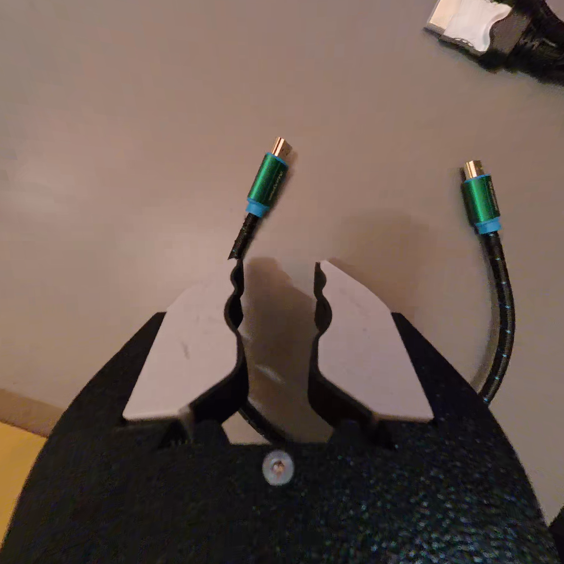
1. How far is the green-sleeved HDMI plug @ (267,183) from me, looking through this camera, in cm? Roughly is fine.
15 centimetres
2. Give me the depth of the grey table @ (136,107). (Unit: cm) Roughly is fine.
16 centimetres
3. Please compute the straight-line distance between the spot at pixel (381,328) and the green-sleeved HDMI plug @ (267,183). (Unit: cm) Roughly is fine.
10 centimetres
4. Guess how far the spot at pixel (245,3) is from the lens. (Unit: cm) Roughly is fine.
16 centimetres
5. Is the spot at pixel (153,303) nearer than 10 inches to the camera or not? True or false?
True
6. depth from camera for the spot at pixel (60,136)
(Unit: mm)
162 millimetres
